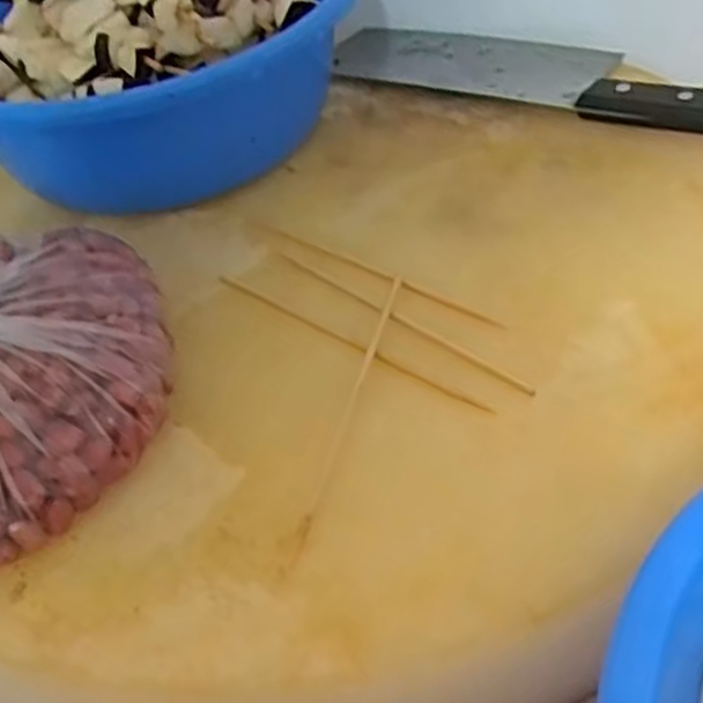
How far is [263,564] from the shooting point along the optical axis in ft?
0.922

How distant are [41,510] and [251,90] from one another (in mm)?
203

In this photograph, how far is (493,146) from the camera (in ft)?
1.458

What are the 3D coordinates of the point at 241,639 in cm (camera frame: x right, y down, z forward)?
(-3.2, 8.2, 26.3)

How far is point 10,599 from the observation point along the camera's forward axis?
11.10 inches

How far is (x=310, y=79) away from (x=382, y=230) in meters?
0.093

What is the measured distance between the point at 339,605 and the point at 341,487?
0.042 m

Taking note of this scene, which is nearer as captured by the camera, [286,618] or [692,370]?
[286,618]

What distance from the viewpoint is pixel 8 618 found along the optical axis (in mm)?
276

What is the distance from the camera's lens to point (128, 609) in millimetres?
275

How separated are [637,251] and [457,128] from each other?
0.132 meters

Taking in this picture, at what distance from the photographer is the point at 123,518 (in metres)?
0.303

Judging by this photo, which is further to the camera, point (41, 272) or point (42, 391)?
point (41, 272)

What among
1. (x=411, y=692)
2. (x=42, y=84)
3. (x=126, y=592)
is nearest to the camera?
(x=411, y=692)

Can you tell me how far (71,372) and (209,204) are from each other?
0.538 ft

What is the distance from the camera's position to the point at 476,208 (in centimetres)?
40.7

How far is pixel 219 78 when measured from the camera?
38.0cm

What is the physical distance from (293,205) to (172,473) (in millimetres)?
162

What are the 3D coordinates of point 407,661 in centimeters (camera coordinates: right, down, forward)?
(1.5, 8.4, 24.9)

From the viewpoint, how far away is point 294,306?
1.213 ft

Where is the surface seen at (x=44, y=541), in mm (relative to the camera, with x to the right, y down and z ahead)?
(-99, 61, 295)

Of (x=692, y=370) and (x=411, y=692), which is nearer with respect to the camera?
(x=411, y=692)

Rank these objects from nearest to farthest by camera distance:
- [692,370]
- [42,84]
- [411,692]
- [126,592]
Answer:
[411,692] < [126,592] < [692,370] < [42,84]
